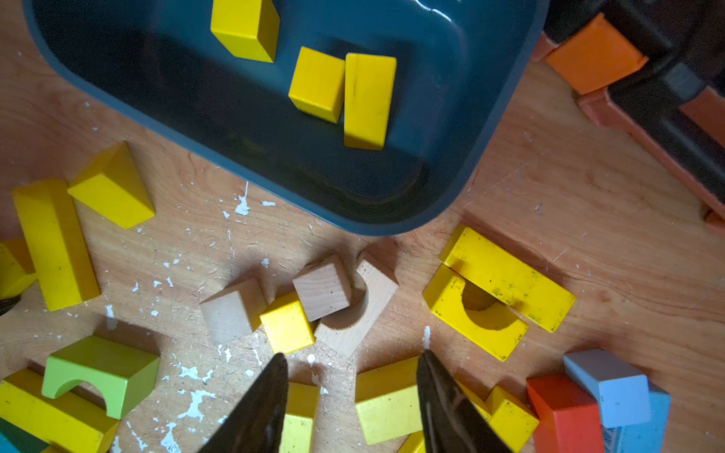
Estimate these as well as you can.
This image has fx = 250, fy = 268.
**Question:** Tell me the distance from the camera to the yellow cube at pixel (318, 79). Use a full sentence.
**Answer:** From where the picture was taken, the yellow cube at pixel (318, 79) is about 15.5 cm away.

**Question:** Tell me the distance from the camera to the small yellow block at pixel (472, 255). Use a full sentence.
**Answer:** From where the picture was taken, the small yellow block at pixel (472, 255) is about 17.7 cm away.

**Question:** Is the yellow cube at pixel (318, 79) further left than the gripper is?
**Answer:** yes

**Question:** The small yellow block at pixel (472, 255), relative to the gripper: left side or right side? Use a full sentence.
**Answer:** The small yellow block at pixel (472, 255) is positioned to the gripper's right.

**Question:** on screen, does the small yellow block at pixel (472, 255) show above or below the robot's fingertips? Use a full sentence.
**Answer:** The small yellow block at pixel (472, 255) appears above the robot's fingertips in the 2D image.

